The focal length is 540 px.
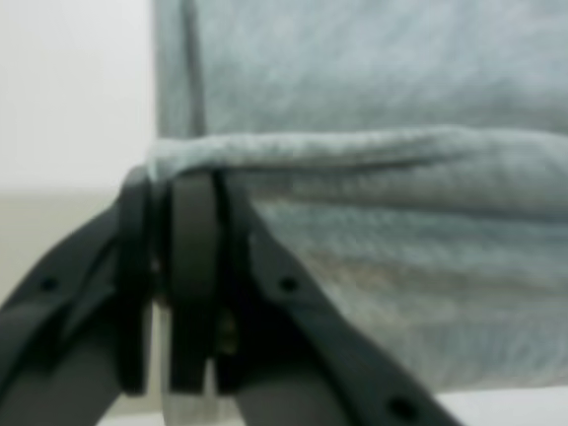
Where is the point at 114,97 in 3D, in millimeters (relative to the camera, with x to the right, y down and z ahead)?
(-69, -47, 212)

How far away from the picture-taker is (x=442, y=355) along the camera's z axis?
215mm

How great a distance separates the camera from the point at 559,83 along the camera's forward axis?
232 mm

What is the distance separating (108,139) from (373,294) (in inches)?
4.66

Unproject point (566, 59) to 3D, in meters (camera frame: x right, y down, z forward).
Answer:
(0.107, -0.059, 0.235)

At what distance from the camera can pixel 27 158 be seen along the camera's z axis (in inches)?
7.95

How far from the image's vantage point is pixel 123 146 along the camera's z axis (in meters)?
0.209

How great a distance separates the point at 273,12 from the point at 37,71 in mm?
98

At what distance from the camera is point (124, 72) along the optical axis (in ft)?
0.700

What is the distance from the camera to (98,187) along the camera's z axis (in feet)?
0.674

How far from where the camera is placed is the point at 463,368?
8.52 inches

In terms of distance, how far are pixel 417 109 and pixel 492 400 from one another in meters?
0.113

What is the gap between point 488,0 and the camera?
0.769 feet

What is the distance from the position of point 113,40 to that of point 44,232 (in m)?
0.084

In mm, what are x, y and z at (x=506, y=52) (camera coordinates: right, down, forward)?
(83, -62, 230)

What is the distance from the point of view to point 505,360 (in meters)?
0.218

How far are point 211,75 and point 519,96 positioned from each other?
0.118 meters

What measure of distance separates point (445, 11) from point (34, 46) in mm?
165
